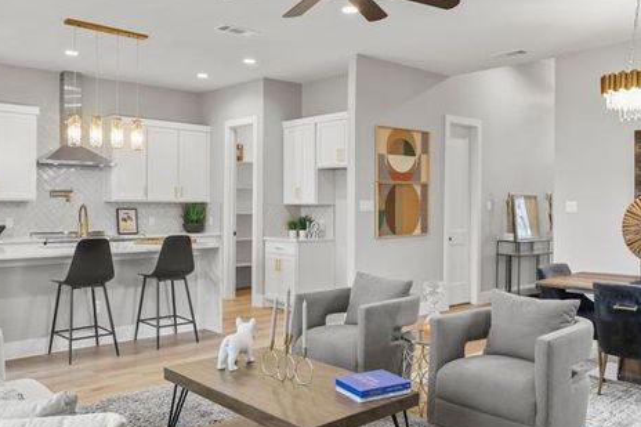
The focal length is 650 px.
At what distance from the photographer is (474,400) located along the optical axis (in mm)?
3252

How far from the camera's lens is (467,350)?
5497mm

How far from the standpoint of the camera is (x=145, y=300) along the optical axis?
233 inches

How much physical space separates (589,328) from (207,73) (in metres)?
5.71

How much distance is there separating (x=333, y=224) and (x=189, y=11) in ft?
10.8

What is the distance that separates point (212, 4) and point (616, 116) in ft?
12.3

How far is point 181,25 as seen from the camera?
564 centimetres

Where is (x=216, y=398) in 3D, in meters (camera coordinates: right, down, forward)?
(-0.46, 0.82, 2.85)

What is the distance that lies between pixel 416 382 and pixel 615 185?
2.87 meters

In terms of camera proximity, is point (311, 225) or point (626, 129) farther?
point (311, 225)

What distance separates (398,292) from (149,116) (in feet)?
17.2

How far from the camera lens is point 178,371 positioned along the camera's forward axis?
322cm

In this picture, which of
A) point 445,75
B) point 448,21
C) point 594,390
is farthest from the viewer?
point 445,75

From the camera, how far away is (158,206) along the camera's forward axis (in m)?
8.50

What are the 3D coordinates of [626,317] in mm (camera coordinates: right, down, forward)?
(1881, 637, 3900)

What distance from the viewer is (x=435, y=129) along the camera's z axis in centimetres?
751

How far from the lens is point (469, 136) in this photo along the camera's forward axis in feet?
26.5

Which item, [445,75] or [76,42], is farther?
[445,75]

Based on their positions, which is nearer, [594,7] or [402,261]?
[594,7]

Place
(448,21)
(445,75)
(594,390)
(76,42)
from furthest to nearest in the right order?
(445,75) → (76,42) → (448,21) → (594,390)

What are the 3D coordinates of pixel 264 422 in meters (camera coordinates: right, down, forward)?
(-0.22, 0.84, 2.59)

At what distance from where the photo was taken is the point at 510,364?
10.9 ft

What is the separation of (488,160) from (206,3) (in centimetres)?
445
